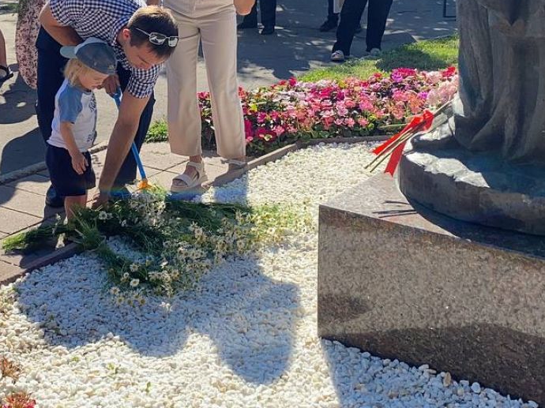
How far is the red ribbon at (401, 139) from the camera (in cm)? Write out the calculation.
Edge pixels: (432, 110), (384, 172)
Physical size ≈ 31.4 cm
Size in pixels = sqrt((432 - 384)^2 + (172 - 110)^2) = 78 px
Focal length ≈ 1000 px
Depth = focal length * physical size / size in pixels = 1000 * 31.4 / 78 = 402.6 cm
